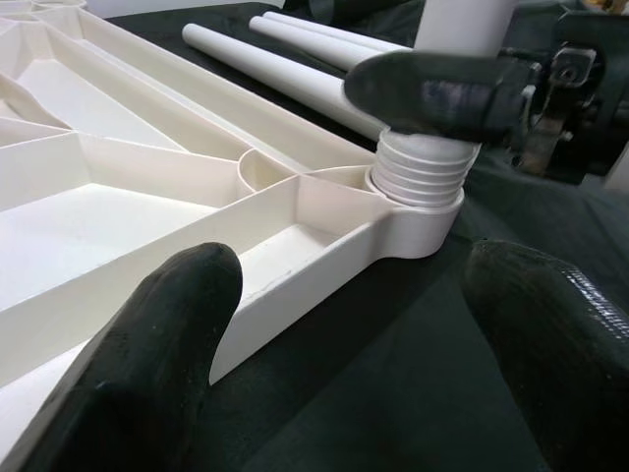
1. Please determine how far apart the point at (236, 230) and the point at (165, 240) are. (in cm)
3.8 cm.
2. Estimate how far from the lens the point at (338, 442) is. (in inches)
5.5 in.
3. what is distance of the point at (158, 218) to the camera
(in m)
0.207 m.
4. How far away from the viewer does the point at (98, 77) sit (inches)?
12.4 in.
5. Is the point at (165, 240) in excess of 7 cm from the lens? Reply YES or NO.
YES.
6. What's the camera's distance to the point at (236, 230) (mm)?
188 mm.
